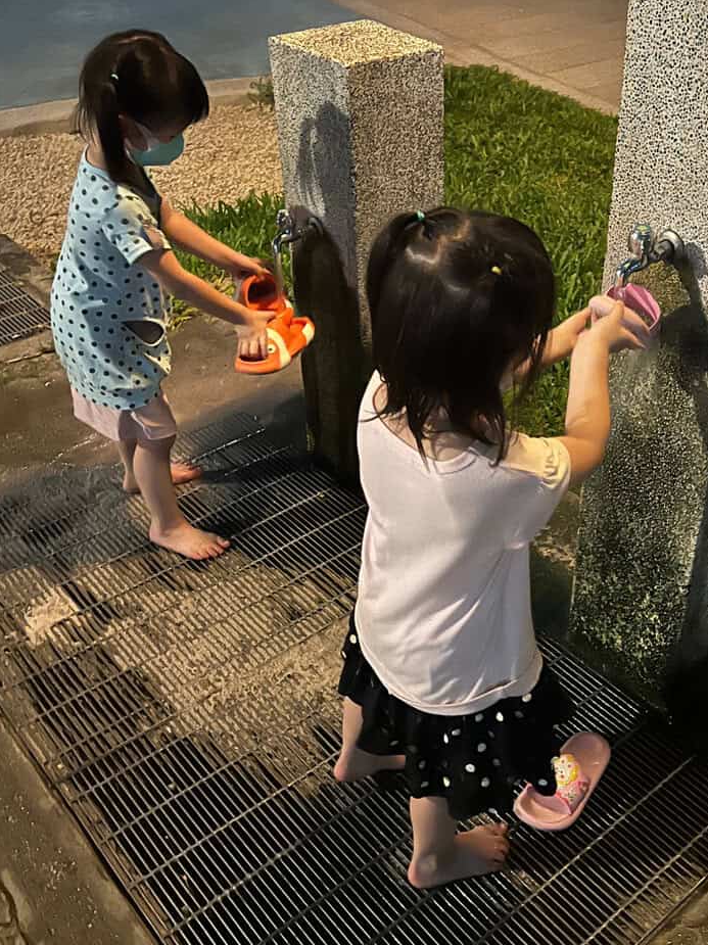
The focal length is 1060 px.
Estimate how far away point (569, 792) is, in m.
2.33
